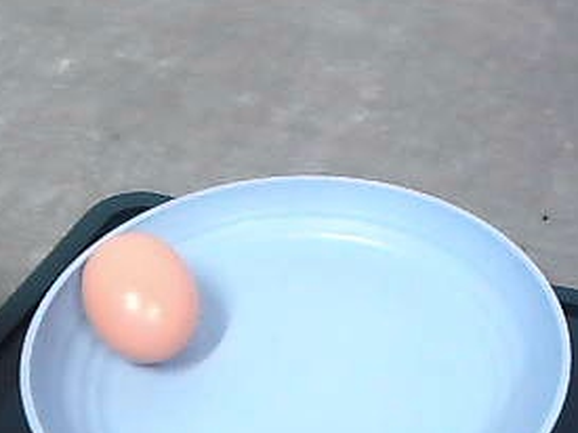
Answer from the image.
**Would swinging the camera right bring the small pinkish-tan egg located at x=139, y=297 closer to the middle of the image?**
no

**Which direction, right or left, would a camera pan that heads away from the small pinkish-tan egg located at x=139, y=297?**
right

